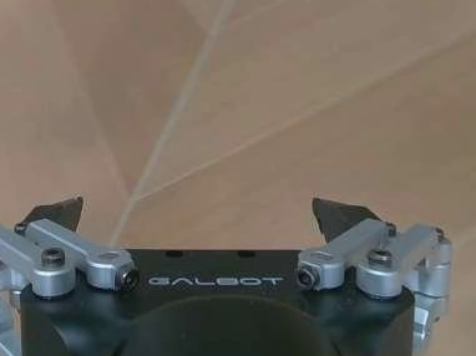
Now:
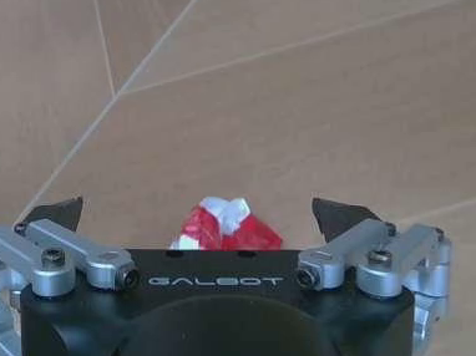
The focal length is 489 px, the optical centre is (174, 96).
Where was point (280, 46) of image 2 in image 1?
[264, 132]
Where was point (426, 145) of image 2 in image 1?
[404, 200]
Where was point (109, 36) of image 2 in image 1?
[113, 147]
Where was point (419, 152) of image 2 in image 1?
[399, 208]
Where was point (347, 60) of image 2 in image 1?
[322, 135]
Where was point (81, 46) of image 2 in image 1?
[90, 160]
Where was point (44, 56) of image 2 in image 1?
[58, 175]
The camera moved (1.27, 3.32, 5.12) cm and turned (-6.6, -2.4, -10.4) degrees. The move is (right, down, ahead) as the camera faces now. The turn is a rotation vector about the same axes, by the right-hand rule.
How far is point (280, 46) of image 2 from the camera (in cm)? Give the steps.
In image 1: (264, 132)
Lens distortion: small
Without the rotation = (264, 132) rotated by (6.6, 2.4, 10.4) degrees = (282, 94)
Disparity in y = 94 - 46 = 48 px
Pixels from centre = 94 - 96 = -2 px
Depth = (focal length * move down - pixels from centre * move ahead) / disparity = (489 * 3.32 - (-2) * 5.12) / 48 = (1623.48 - (-10.24)) / 48 = 1633.72 / 48 = 34.0 cm
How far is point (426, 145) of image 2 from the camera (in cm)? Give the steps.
In image 1: (404, 200)
Lens distortion: small
Without the rotation = (404, 200) rotated by (6.6, 2.4, 10.4) degrees = (406, 185)
Disparity in y = 185 - 145 = 40 px
Pixels from centre = 185 - 96 = 89 px
Depth = (focal length * move down - pixels from centre * move ahead) / disparity = (489 * 3.32 - 89 * 5.12) / 40 = (1623.48 - 455.68) / 40 = 1167.8 / 40 = 29.2 cm
